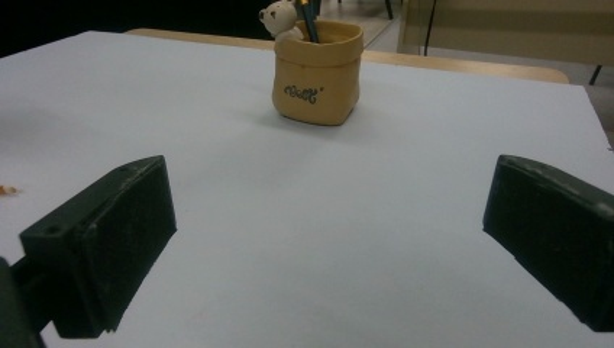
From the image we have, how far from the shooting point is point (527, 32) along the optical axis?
124.5cm

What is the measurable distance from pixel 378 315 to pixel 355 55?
0.202m

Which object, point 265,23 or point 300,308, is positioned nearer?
point 300,308

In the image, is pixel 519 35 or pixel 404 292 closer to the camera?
pixel 404 292

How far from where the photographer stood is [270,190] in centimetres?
23.3

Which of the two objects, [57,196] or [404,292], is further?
[57,196]

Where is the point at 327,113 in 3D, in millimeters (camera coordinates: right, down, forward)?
(20, -56, 287)

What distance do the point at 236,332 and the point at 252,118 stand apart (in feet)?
0.702

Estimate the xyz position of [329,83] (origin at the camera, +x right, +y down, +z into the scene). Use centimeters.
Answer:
(2.0, -7.8, 26.9)

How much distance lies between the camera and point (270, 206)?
0.723 ft

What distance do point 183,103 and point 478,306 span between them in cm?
33.2

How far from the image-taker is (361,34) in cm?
26.2

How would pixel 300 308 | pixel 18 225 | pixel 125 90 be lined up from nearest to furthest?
pixel 300 308, pixel 18 225, pixel 125 90

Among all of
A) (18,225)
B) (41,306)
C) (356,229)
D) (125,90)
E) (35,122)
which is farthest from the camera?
(125,90)

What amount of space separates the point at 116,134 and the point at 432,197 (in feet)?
0.971

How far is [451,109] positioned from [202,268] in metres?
0.268

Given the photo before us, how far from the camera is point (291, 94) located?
28.7 centimetres

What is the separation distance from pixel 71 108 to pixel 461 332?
0.434m

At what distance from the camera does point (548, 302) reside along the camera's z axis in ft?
0.504

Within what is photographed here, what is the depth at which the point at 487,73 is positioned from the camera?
0.416 metres

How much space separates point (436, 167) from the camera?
0.240 metres

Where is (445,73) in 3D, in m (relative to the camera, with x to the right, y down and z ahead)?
(0.169, -0.123, 0.379)

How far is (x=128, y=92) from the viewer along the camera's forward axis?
386mm
